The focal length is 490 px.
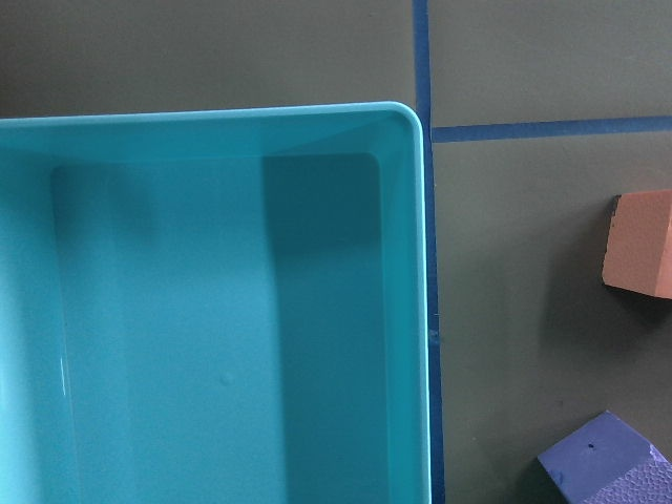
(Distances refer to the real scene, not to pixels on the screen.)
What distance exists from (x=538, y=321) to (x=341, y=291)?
0.138m

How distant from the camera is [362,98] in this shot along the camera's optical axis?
1.065ft

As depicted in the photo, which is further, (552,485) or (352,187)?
(552,485)

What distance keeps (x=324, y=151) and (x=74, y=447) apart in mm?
273

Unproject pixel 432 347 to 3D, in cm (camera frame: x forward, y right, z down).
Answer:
(34.1, 6.7, 6.4)

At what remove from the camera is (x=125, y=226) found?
33.1 centimetres

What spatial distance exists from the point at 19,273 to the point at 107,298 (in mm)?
55

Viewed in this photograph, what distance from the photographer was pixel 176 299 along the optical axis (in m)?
0.336

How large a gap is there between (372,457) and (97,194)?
10.35 inches

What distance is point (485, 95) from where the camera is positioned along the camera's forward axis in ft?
1.064

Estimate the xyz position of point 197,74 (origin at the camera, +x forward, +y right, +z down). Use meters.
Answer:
(0.324, -0.092, -0.120)

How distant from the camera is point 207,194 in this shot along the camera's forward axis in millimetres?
329

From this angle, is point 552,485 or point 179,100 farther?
point 552,485

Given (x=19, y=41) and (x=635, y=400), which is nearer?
(x=19, y=41)

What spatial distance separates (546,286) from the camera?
0.336 metres

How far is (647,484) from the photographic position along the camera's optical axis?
288 millimetres

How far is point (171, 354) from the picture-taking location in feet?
1.113

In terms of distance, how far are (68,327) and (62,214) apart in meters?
0.078

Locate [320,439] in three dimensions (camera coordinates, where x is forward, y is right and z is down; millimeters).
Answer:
(345, -11, 130)

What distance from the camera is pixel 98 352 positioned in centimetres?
33.9
